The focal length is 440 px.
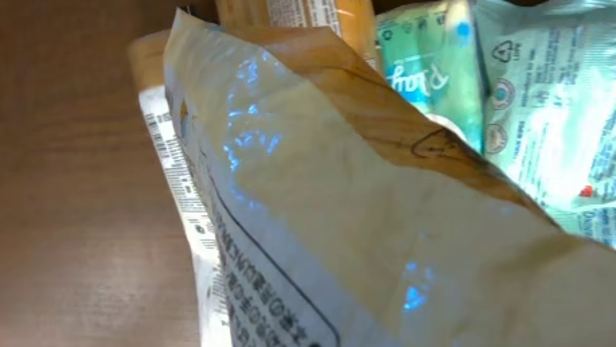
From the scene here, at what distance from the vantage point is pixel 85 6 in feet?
0.960

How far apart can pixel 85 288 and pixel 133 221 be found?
94mm

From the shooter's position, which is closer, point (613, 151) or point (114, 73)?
point (613, 151)

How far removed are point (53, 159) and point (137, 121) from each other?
9.7cm

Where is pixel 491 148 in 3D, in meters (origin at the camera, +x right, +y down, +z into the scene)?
(0.082, -0.011, 0.199)

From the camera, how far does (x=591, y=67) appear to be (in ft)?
0.593

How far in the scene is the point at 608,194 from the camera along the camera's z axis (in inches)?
7.47

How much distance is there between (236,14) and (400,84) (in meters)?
0.082

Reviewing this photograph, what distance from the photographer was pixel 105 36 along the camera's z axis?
0.961 feet

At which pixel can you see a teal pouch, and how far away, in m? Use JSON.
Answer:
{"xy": [560, 90], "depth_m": 0.184}

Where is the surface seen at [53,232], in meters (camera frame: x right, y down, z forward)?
(-0.218, 0.050, 0.359)

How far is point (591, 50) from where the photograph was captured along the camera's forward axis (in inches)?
7.15

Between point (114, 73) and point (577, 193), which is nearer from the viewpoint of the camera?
point (577, 193)

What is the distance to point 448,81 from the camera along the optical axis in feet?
0.668

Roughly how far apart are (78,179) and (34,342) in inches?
7.77

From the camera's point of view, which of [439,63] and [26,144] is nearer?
[439,63]

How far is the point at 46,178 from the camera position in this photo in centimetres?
34.7

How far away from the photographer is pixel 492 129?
0.199 m
